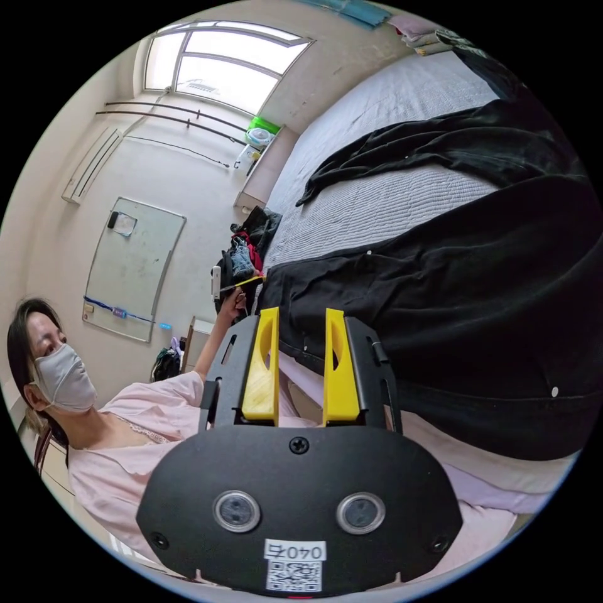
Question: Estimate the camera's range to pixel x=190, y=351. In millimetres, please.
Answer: Around 1083 millimetres.

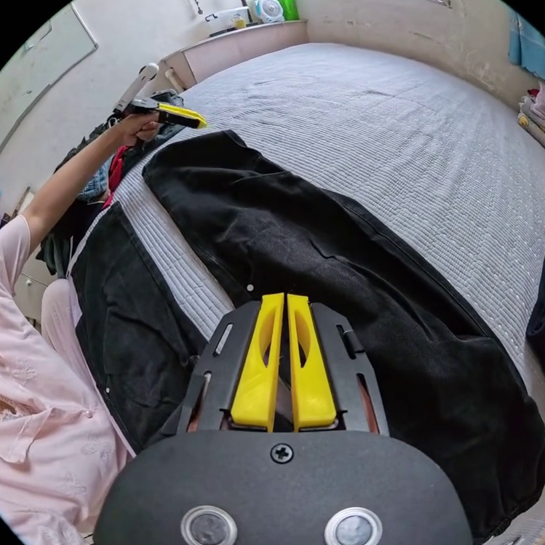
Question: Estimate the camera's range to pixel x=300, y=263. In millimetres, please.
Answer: Around 224 millimetres.

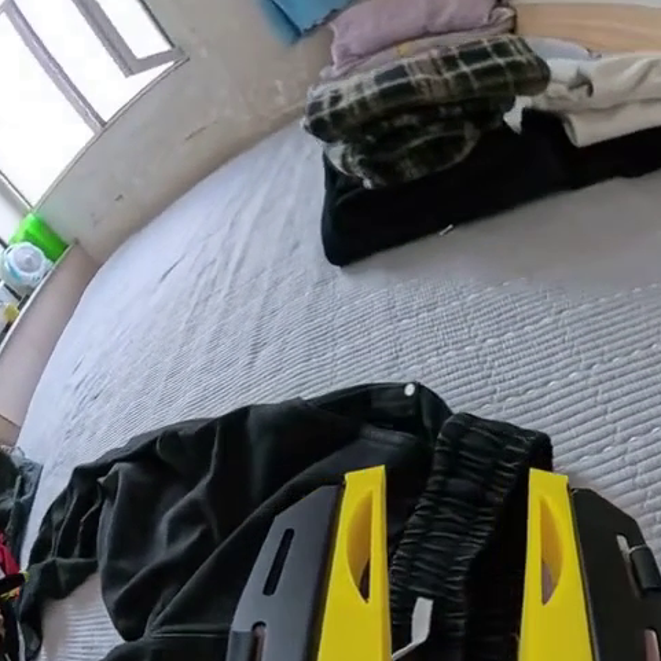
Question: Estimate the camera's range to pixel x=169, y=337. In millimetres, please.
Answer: Around 748 millimetres.

